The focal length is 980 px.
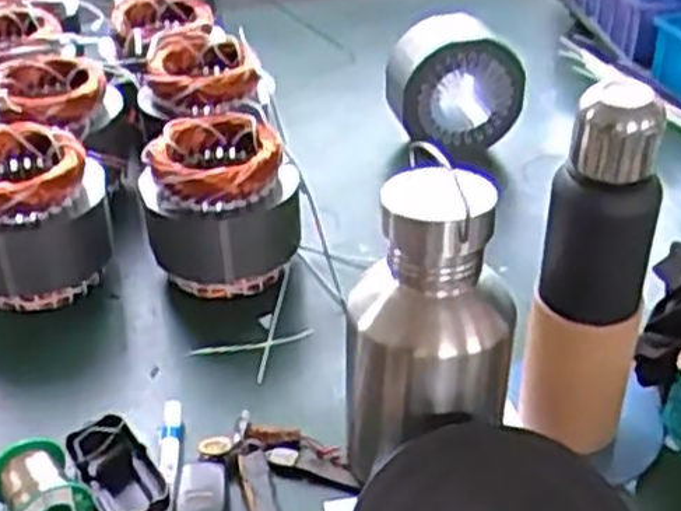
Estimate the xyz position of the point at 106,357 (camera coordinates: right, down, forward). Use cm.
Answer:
(-22.7, 9.9, 94.8)

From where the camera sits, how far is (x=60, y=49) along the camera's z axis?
1.10 metres

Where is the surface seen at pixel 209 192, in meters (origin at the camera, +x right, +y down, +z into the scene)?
(-0.121, -0.058, 0.902)

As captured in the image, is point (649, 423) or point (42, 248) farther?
point (42, 248)

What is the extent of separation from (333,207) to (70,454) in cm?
42.7

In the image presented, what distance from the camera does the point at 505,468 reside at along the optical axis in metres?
0.66

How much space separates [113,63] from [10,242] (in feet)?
1.12

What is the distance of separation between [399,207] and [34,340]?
1.472ft

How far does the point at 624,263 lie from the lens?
0.71 m

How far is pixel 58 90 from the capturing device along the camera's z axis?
1131 millimetres

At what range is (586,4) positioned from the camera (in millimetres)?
1532

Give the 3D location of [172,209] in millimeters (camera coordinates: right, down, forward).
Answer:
(-158, -43, 921)

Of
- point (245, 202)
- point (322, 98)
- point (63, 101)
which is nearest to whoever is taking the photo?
point (245, 202)

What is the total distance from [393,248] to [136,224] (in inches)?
17.22

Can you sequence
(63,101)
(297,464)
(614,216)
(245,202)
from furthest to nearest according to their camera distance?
(63,101) > (245,202) > (297,464) > (614,216)

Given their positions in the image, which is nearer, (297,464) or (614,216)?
(614,216)

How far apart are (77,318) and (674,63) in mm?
861

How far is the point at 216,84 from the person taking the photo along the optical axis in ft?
3.52

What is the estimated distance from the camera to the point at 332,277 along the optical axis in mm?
1010

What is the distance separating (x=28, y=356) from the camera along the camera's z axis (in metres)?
0.93

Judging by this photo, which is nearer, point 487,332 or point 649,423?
point 487,332

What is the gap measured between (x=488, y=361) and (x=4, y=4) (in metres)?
0.84

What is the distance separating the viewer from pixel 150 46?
1.15 m
